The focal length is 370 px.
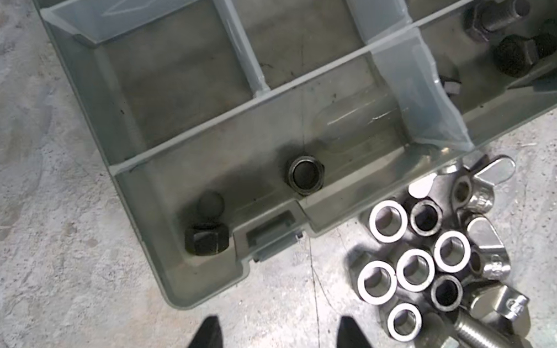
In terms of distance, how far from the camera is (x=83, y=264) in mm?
213

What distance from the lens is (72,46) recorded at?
16.9 cm

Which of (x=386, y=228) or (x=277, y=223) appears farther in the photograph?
(x=386, y=228)

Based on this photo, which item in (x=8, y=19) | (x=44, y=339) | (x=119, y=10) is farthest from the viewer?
(x=44, y=339)

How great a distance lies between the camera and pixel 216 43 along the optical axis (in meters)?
0.207

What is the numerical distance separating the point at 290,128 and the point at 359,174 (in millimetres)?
49

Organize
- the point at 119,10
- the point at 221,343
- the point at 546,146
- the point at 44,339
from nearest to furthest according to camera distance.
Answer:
the point at 221,343 → the point at 119,10 → the point at 44,339 → the point at 546,146

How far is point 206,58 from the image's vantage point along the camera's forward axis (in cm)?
20.7

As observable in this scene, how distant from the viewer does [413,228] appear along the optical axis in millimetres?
224

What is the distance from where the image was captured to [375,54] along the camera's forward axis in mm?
209

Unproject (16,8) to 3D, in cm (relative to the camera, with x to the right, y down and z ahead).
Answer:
(-14.3, -8.5, 19.3)

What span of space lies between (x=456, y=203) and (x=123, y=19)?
0.696 feet

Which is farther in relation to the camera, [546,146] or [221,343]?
[546,146]

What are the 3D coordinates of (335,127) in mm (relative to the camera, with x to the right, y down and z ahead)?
(34, -27, 221)

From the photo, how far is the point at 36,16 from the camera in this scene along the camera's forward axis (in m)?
0.195

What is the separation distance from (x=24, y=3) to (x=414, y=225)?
0.248m

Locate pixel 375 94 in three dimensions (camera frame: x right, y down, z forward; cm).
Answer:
(5.8, -4.6, 22.2)

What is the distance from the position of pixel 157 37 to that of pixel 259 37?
58mm

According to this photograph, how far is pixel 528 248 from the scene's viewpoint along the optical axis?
0.247 meters

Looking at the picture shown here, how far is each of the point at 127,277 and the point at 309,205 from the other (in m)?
0.108

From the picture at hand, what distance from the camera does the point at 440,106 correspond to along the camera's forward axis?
0.174 metres

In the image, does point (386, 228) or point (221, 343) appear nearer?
point (221, 343)

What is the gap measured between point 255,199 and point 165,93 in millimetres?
76
